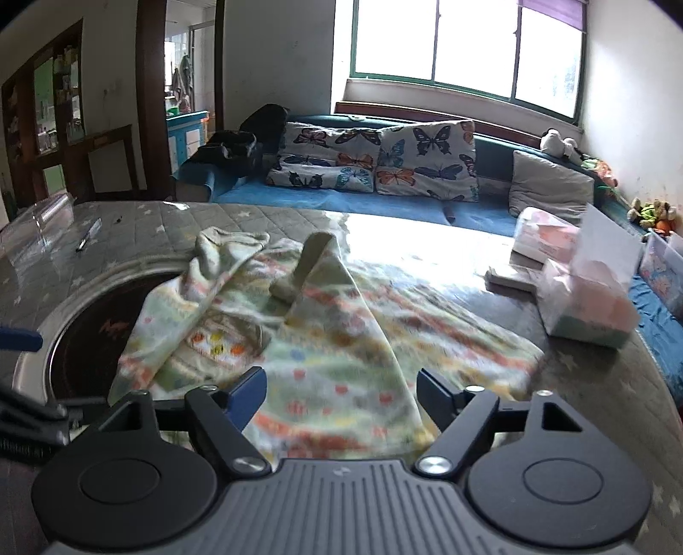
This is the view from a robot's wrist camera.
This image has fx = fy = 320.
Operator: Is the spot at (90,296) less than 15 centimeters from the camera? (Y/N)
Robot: N
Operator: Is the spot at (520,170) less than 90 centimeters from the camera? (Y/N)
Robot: N
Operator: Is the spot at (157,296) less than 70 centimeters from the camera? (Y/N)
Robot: Y
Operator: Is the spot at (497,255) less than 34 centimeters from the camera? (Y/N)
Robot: N
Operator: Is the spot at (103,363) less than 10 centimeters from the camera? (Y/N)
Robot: N
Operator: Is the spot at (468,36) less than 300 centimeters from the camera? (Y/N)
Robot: Y
